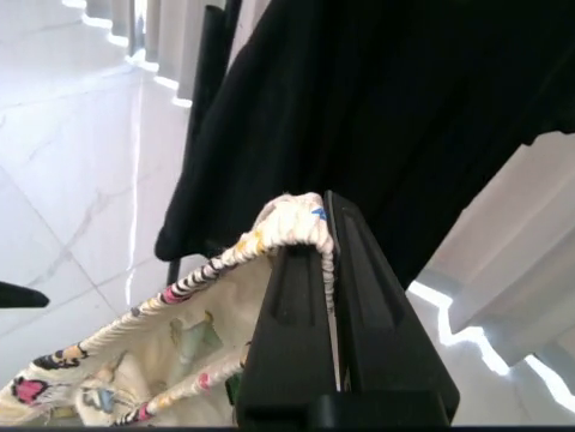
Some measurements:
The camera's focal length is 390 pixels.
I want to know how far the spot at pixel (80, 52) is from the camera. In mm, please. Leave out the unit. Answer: 1661
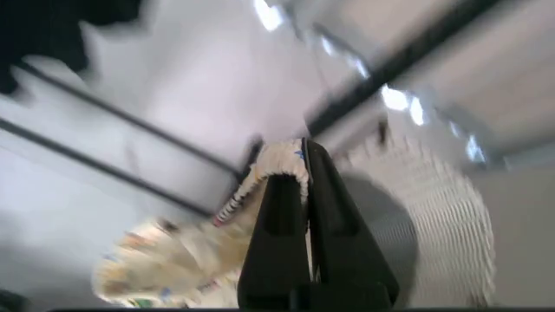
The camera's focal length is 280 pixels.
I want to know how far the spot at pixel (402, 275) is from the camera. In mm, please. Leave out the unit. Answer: 605
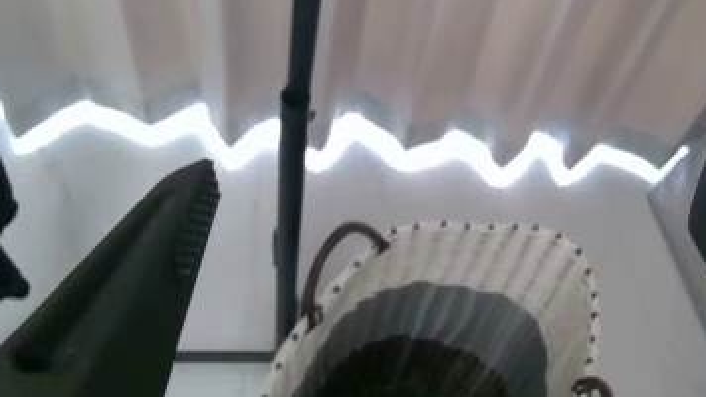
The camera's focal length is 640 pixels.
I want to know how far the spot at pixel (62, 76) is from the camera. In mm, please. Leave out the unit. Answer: 1335
